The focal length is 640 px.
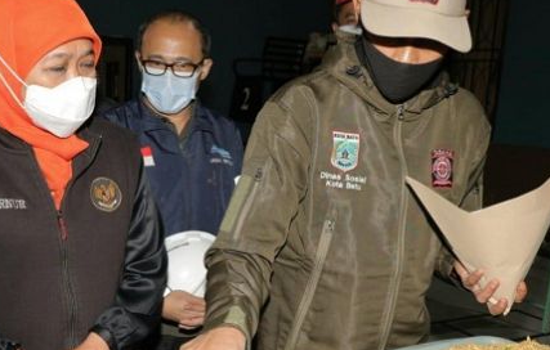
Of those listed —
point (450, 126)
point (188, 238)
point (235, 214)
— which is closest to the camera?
point (235, 214)

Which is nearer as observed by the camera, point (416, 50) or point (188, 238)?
point (416, 50)

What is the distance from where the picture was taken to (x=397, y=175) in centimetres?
140

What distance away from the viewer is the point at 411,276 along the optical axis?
4.65 ft

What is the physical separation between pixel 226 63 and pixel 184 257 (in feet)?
23.4

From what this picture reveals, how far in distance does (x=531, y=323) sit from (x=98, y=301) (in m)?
3.86

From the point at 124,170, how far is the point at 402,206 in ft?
2.21

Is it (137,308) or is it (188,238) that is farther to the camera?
(188,238)

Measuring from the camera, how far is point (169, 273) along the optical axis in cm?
198

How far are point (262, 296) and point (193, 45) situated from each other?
1.39 meters

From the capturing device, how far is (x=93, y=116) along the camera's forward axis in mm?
1695

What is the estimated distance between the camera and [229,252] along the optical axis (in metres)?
1.22

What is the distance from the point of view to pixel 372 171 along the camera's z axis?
139cm

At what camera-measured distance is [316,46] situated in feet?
27.3

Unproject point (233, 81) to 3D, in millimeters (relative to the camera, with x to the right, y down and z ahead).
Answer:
(-567, -1296, 9006)

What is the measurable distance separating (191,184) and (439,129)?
104 centimetres

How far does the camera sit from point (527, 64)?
6.54 metres

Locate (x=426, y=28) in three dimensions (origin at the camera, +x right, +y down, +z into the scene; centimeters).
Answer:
(29, -28, 123)

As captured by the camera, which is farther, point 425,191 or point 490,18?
point 490,18

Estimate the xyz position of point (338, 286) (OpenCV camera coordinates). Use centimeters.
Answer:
(14, 24, 137)

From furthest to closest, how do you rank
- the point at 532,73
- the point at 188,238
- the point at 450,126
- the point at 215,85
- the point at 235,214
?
the point at 215,85 → the point at 532,73 → the point at 188,238 → the point at 450,126 → the point at 235,214

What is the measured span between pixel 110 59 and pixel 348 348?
6.88 m

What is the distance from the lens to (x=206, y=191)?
2.25 meters
